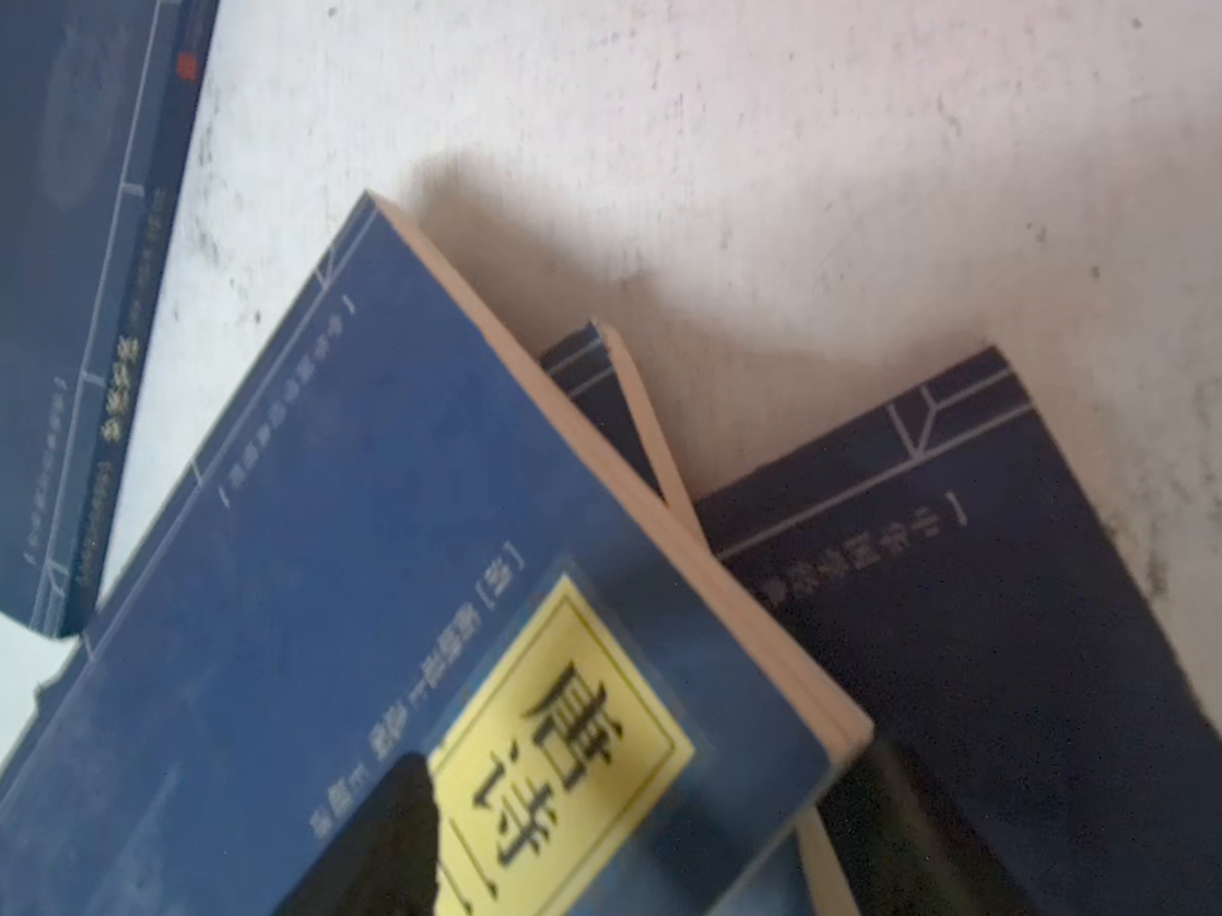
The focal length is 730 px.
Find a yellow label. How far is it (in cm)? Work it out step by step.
Location: (566, 749)
Edge pixels: (429, 760), (585, 886)
Span in the image = √((585 - 429)² + (886 - 760)²) = 201 px
Actual span ≈ 2.9 cm
Depth = focal length × actual span / span in the image = 730 × 2.9 / 201 = 10.5 cm
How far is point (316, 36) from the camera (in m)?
0.19
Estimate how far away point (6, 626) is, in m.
0.23
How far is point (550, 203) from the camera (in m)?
0.16
